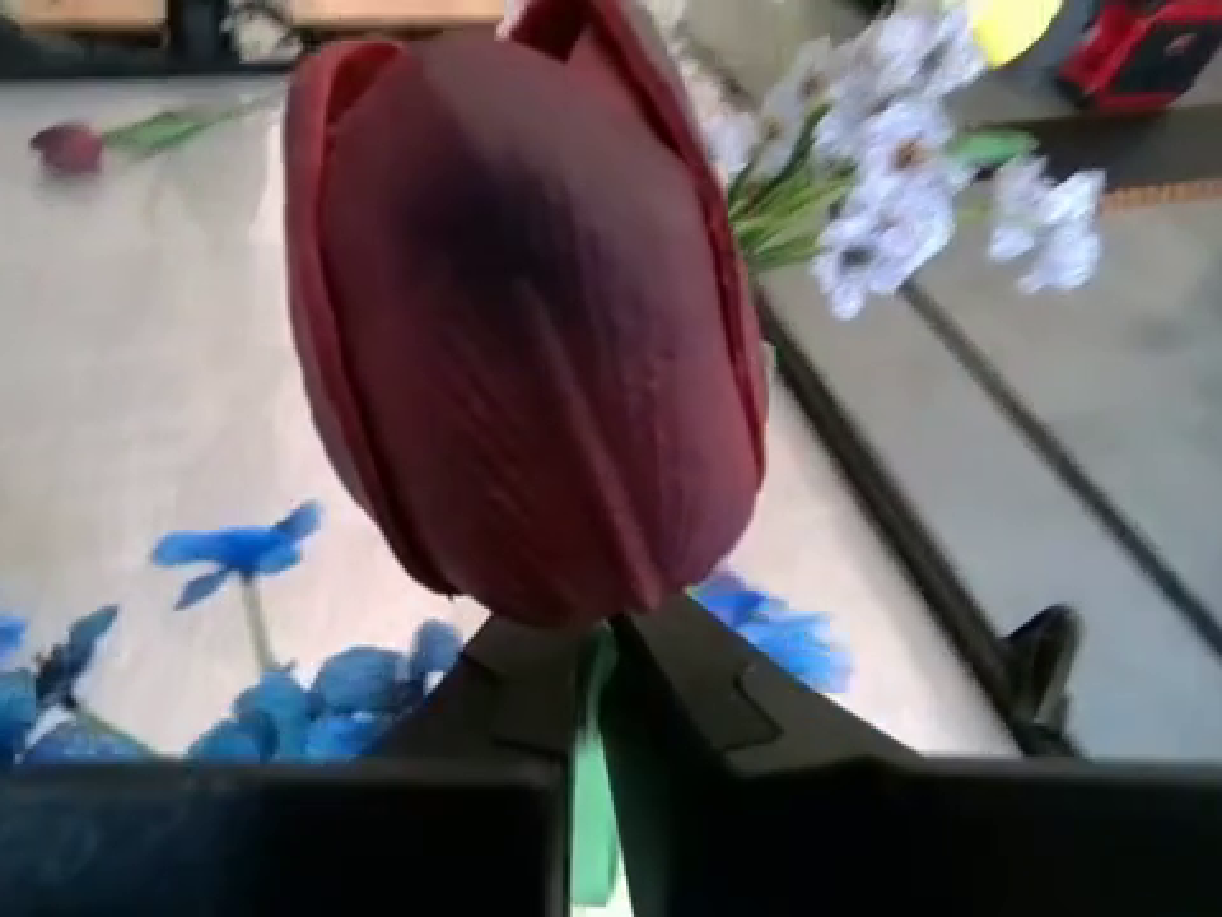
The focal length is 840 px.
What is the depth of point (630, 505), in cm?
7.6
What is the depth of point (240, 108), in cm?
75.7
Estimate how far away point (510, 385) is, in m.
0.073
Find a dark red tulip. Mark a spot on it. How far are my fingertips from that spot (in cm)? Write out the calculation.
Where the fingertips would meet: pixel (580, 604), depth ≈ 10.9 cm
Dark red tulip: pixel (64, 143), depth ≈ 66.7 cm
Ahead = object depth − fingertip depth = 66.7 − 10.9 = 55.8 cm
Right of the fingertips ≈ -36.2 cm
Down from the fingertips ≈ -27.6 cm
Straight-line distance = √(ahead² + right² + down²) = √(55.8² + (-36.2)² + (-27.6)²) = 72.0 cm
